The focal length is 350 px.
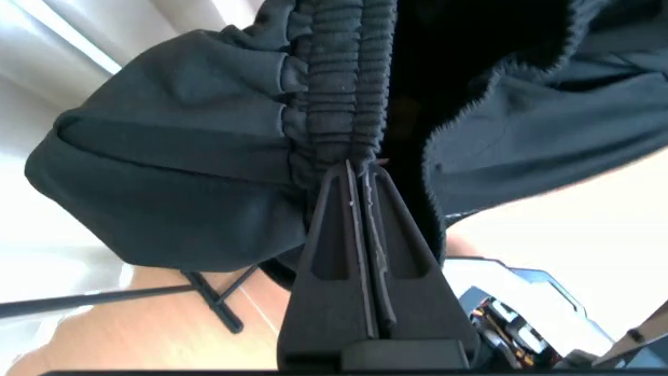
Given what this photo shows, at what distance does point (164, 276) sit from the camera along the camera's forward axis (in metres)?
1.273

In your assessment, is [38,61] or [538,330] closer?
[38,61]

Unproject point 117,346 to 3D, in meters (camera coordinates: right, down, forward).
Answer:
(-0.778, 0.570, 1.243)

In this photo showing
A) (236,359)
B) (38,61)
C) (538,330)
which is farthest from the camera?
(236,359)

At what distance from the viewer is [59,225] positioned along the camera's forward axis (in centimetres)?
85.5

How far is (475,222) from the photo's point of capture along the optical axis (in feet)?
4.032

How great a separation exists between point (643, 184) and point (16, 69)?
1.697 m

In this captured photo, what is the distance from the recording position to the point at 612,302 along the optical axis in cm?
113.4

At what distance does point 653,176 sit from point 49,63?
5.540ft

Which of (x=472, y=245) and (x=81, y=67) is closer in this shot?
(x=81, y=67)

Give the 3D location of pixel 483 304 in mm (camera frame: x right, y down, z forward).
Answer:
(406, 318, 960)

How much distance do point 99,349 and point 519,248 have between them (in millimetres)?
1527

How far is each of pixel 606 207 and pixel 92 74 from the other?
1.501 m

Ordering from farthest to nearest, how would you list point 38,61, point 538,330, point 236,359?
point 236,359, point 538,330, point 38,61

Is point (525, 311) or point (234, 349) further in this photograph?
point (234, 349)

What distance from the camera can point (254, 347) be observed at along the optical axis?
1.183 meters

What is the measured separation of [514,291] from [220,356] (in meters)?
0.951

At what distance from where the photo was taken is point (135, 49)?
0.613 m

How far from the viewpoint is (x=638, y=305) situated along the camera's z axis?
3.686ft

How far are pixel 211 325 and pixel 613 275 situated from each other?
1.359m

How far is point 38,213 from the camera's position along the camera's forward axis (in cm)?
75.8

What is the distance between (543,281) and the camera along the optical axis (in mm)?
941

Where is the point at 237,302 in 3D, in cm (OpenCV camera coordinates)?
(-34.0, 40.1, 122.8)
